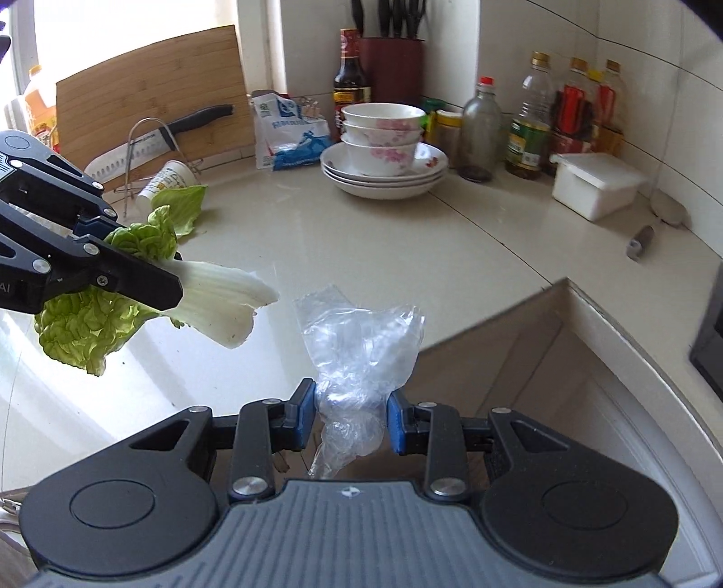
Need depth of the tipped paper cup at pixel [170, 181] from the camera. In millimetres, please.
~422 millimetres
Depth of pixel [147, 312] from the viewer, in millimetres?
~138 millimetres
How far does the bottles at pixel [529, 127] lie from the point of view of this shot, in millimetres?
~455 millimetres
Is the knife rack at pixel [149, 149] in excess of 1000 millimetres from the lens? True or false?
False
